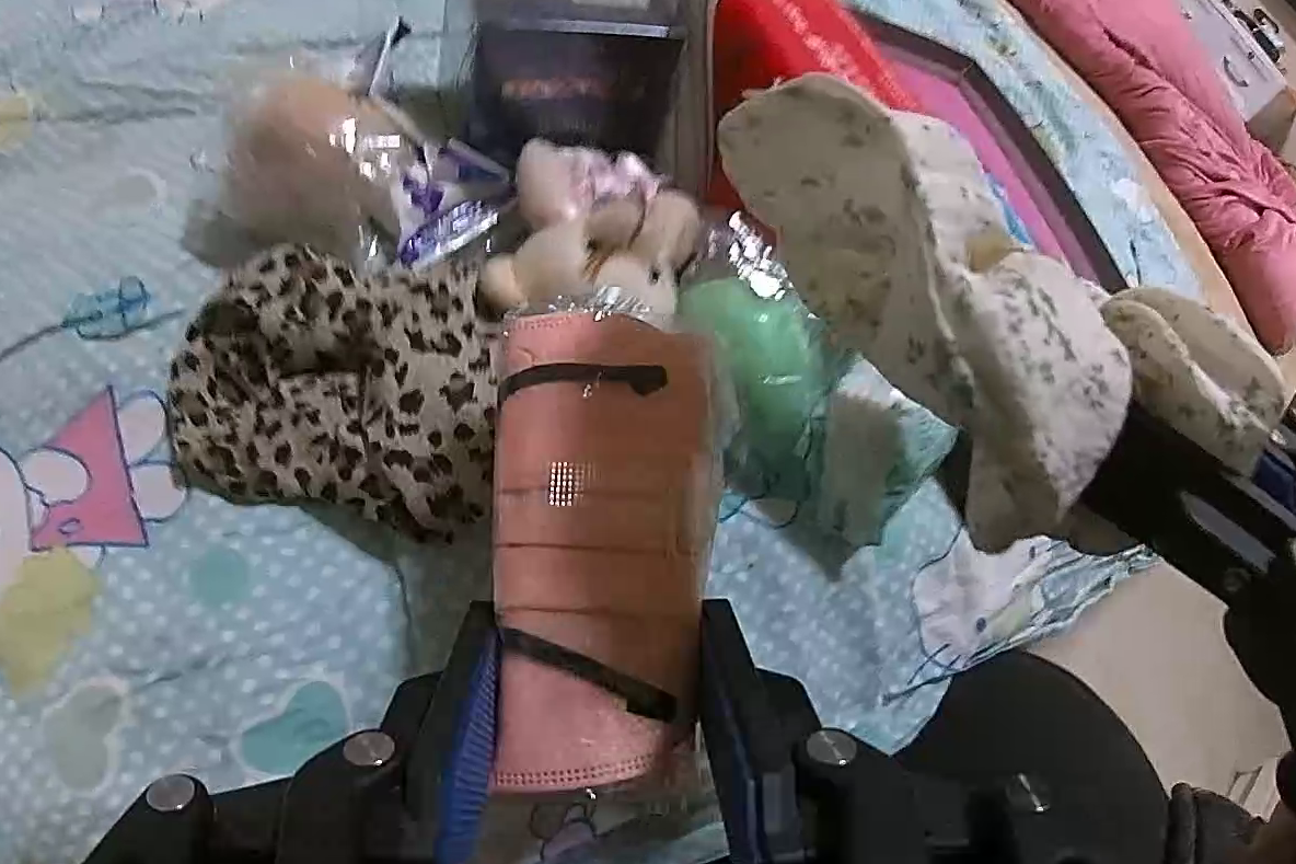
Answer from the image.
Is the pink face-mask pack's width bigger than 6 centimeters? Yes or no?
no
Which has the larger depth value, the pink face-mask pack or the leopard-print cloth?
the leopard-print cloth
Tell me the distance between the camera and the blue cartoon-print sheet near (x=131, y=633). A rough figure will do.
14 centimeters
